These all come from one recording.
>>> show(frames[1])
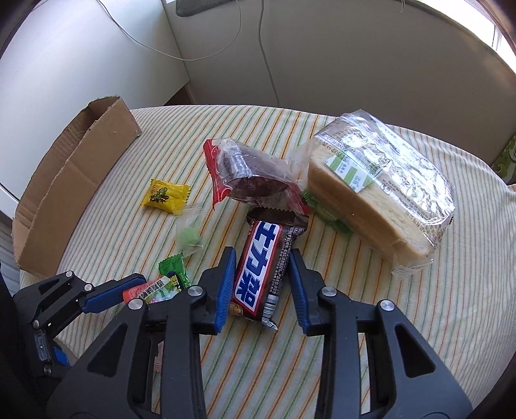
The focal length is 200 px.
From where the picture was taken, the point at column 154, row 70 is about 16.8 in away.
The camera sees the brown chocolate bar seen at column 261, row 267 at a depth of 4.3 in.
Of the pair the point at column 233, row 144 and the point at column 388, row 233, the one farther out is the point at column 233, row 144.
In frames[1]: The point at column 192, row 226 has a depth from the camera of 5.9 in.
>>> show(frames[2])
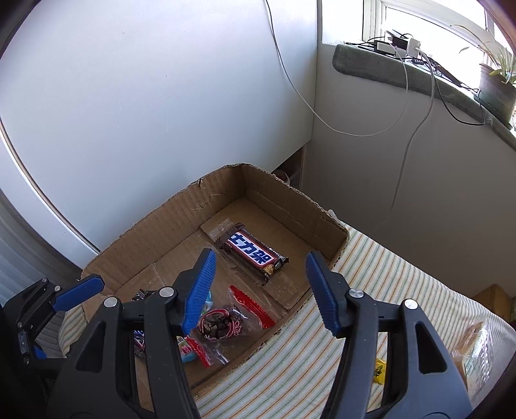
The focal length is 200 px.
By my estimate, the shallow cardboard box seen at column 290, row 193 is 8.4 in from the camera.
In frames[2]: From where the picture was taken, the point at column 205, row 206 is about 9.8 in away.
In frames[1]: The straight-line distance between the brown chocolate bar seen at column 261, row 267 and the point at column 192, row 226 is 2.7 in.
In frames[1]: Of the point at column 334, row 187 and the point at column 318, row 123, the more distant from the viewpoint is the point at column 318, row 123.
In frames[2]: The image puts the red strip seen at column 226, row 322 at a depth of 5.8 in.
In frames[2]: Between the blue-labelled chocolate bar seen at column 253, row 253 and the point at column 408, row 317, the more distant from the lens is the blue-labelled chocolate bar seen at column 253, row 253.
